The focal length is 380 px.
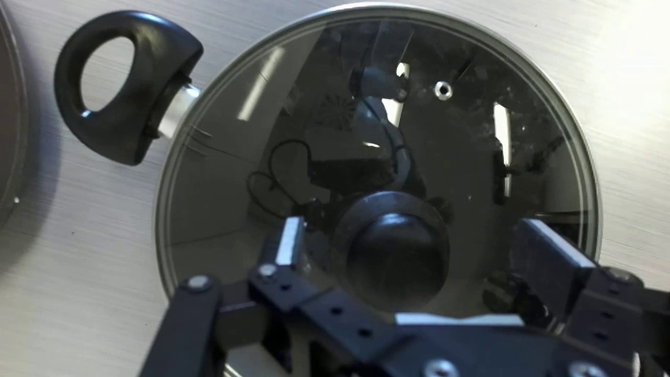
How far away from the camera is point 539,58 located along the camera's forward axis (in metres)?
0.320

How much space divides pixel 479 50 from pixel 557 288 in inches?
5.27

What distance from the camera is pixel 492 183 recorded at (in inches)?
8.67

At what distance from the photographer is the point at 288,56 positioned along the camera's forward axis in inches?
8.12

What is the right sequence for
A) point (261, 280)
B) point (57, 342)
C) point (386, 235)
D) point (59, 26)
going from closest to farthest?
point (261, 280) → point (386, 235) → point (59, 26) → point (57, 342)

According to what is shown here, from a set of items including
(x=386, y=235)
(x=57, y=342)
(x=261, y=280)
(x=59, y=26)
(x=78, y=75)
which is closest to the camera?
(x=261, y=280)

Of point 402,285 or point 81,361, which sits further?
point 81,361

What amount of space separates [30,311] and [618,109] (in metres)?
0.531

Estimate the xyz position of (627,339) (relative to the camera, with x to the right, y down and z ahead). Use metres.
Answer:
(0.063, 0.033, 0.084)

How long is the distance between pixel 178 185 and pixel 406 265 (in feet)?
0.435

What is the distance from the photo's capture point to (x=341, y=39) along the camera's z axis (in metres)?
0.205

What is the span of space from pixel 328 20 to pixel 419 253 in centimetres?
12.9

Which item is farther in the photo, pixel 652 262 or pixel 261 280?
pixel 652 262

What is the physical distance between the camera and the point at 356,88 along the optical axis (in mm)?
208

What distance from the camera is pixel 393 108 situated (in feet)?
0.687

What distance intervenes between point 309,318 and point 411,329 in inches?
0.98

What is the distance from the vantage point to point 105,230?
0.326 metres

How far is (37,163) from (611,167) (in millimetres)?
481

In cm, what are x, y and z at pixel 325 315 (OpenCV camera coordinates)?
(-0.2, 2.9, 8.9)

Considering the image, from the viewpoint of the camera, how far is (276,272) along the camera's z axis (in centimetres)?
11.3

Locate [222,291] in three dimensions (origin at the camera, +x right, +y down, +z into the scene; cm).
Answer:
(-3.2, 2.8, 10.8)

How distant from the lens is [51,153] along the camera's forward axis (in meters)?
0.314
